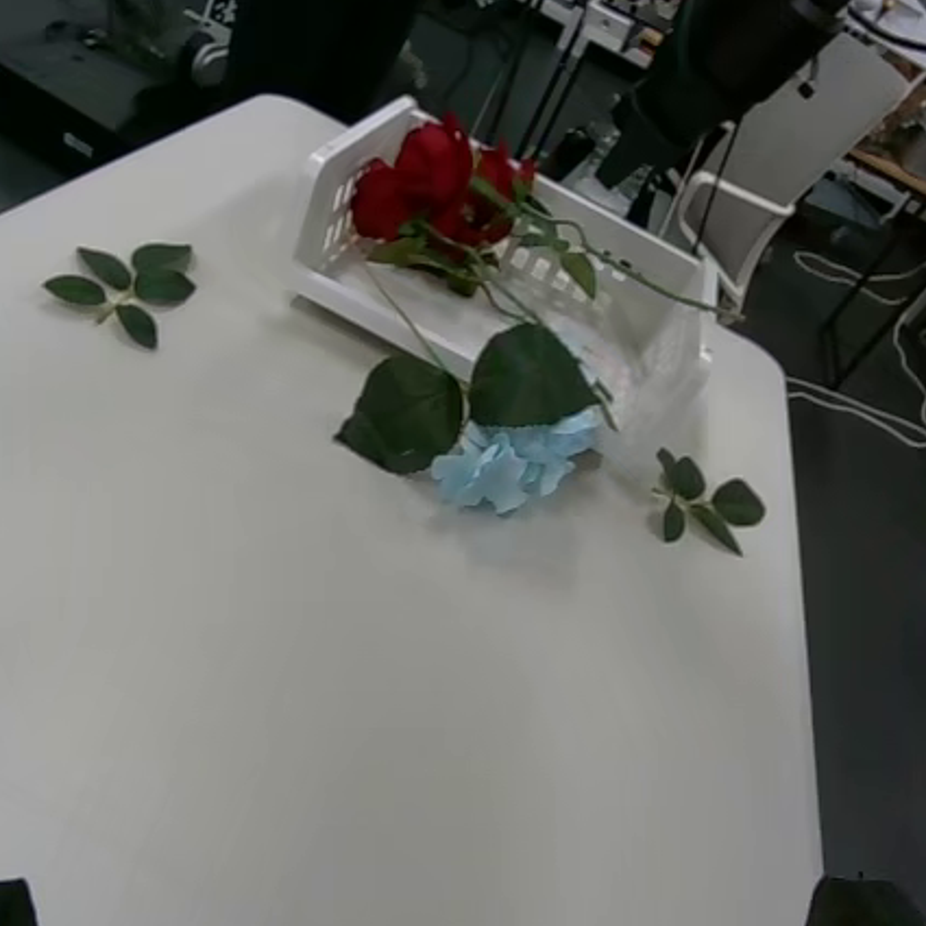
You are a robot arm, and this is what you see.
Give me the width of the red rose @ (380,203), please.
(1) 10.8 centimetres (2) 21.8 centimetres (3) 2.7 centimetres (4) 5.4 centimetres
=> 4
What's the spatial distance between the red rose @ (380,203) and the blue flower @ (500,469)?
(1) 31.9 centimetres (2) 3.4 centimetres (3) 15.2 centimetres (4) 7.2 centimetres
=> 1
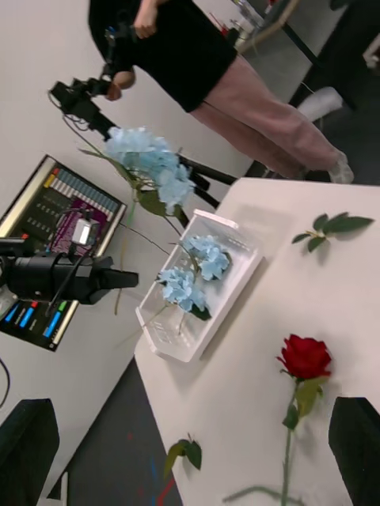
Give me the width of the bloom @ (298,357), please.
(1) 7.2 centimetres (2) 10.1 centimetres
=> 1
What's the spatial distance between the bloom @ (298,357) and the green leaf @ (292,419)?
(1) 8.9 centimetres (2) 5.6 centimetres
=> 1
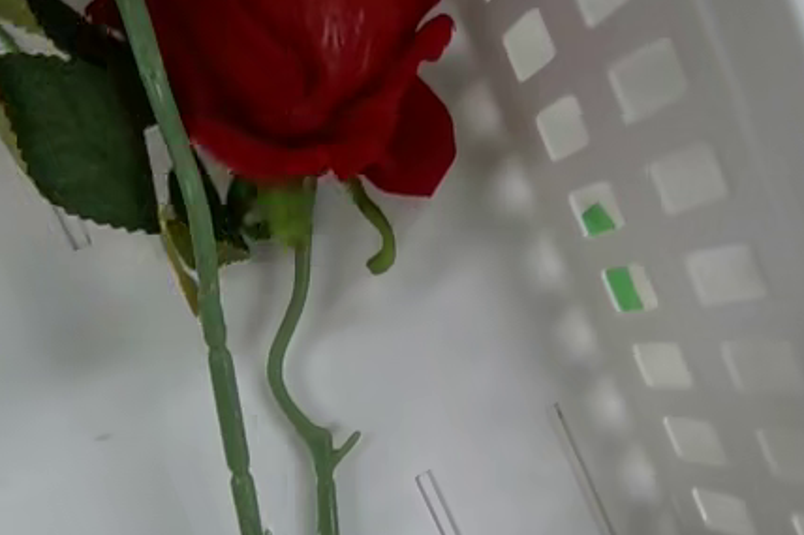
Give me the width of the green leaf @ (76,136), please.
(1) 2.4 centimetres (2) 1.4 centimetres (3) 0.5 centimetres (4) 0.8 centimetres
=> 1
What's the spatial distance between the green leaf @ (76,136) and the red rose @ (273,27)?
(1) 4.8 centimetres (2) 9.6 centimetres
=> 1
